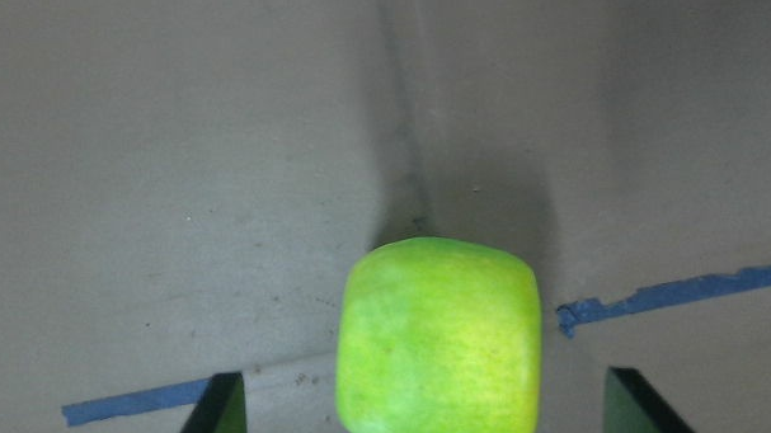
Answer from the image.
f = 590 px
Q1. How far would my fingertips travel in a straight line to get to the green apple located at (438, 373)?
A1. Distance is 1.9 centimeters.

